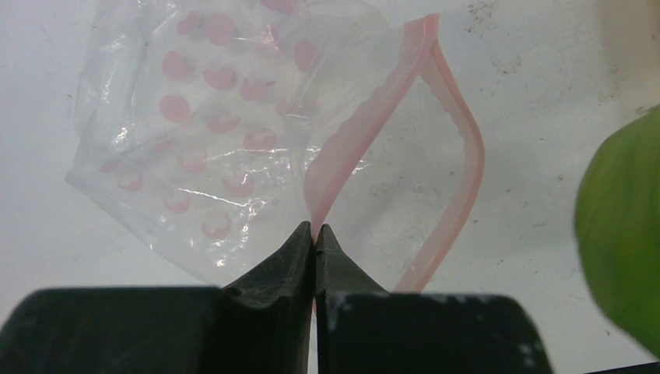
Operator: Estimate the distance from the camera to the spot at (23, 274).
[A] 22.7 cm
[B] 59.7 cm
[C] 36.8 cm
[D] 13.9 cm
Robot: [C] 36.8 cm
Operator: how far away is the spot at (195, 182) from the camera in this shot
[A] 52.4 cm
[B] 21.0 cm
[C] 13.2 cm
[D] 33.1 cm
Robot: [D] 33.1 cm
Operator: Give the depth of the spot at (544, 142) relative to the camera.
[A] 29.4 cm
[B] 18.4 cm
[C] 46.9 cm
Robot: [A] 29.4 cm
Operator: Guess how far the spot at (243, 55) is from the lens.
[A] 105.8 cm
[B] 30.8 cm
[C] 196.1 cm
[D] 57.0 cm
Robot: [B] 30.8 cm
